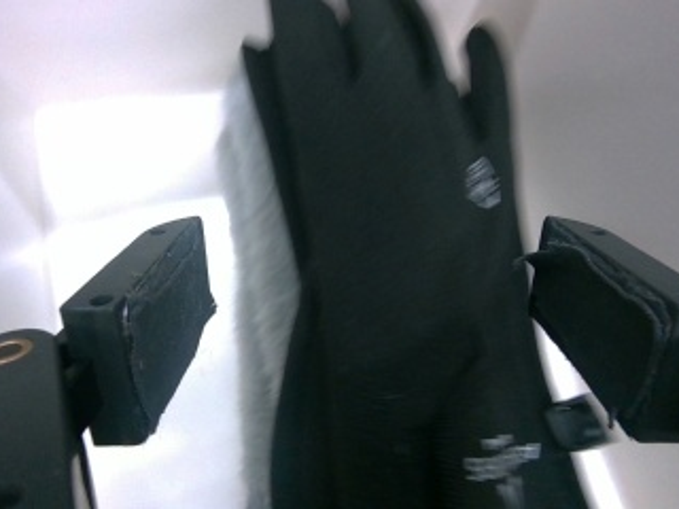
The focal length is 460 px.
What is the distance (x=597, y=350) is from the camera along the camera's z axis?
8.6 cm

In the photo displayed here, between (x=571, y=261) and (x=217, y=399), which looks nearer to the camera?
(x=571, y=261)

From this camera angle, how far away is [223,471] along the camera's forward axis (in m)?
0.173

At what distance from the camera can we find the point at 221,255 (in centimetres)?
19.8

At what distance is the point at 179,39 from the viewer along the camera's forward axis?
187 millimetres

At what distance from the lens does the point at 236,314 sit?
0.191m

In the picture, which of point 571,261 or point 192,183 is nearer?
point 571,261

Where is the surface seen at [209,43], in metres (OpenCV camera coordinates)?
(-0.055, -0.089, 0.193)

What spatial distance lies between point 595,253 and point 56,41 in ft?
0.653

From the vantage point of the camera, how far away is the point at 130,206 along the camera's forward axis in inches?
7.80

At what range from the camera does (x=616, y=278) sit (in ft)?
0.266

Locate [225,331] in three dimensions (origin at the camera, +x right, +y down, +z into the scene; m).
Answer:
(-0.047, 0.032, 0.189)

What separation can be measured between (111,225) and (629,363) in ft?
0.623

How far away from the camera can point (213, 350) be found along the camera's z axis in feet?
0.609

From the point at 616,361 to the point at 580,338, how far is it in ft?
0.033

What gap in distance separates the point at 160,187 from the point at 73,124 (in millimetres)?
49

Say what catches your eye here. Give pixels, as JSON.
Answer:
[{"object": "black fabric glove", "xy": [391, 264]}]

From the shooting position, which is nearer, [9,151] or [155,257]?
[155,257]
